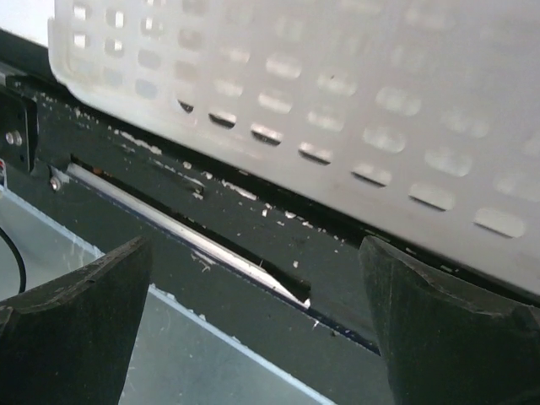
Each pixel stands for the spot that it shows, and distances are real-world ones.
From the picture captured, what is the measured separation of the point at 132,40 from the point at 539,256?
0.269 meters

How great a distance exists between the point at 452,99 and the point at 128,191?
0.235 metres

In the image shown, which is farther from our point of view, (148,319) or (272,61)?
(148,319)

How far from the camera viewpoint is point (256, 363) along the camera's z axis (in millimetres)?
280

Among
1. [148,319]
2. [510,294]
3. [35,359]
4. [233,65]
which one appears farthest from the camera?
[148,319]

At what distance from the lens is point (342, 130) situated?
199 mm

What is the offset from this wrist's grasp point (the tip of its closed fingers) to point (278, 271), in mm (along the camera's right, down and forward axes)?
(11, 29, 95)

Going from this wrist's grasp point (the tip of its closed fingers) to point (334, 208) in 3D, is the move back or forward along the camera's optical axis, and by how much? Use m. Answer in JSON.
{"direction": "forward", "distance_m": 0.069}

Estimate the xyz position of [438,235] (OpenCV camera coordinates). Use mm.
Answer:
(89, 18, 193)

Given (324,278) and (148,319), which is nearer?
(324,278)

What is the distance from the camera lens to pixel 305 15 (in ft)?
0.617

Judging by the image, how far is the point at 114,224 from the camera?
30.3 centimetres

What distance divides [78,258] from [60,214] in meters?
0.046

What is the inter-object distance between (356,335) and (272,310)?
0.059 meters

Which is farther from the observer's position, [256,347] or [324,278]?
[256,347]

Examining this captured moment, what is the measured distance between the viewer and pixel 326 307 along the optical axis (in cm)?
23.5

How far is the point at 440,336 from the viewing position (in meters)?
0.087

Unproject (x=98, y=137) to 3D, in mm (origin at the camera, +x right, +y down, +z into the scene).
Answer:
(-137, -51, 285)

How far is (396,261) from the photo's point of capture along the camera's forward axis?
0.375 ft

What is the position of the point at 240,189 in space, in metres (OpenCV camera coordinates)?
(-0.019, -0.009, 0.239)

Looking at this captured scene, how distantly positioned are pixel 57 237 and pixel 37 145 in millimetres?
91

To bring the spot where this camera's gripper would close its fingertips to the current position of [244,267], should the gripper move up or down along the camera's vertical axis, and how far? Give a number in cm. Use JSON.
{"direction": "down", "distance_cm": 2.9}

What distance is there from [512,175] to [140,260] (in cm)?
16.8

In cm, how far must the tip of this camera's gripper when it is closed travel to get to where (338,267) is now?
9.1

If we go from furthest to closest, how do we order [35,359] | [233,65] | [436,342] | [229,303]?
1. [229,303]
2. [233,65]
3. [436,342]
4. [35,359]

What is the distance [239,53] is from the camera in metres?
0.211

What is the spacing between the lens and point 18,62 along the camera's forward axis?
0.321 metres
